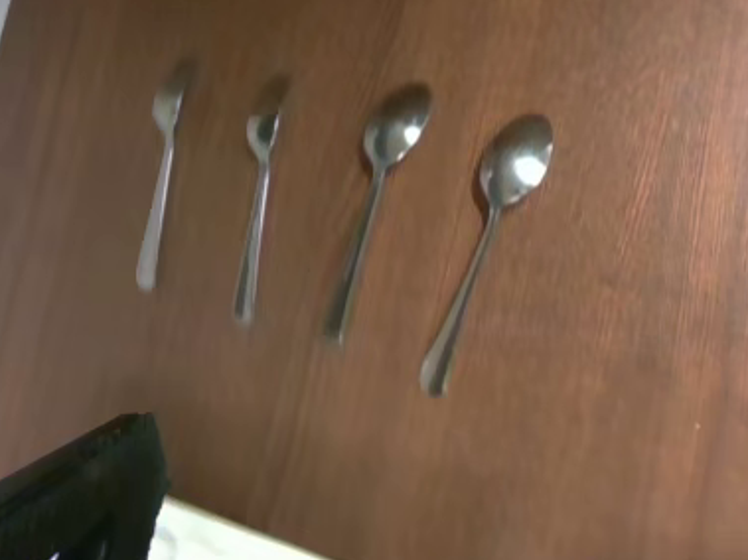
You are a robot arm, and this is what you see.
[request] After going 6 in forward, am I still short of the spoon at [518, 154]?
[reply] Yes
[request] which way to nudge the arm for the spoon at [518, 154], left or right
[reply] Right
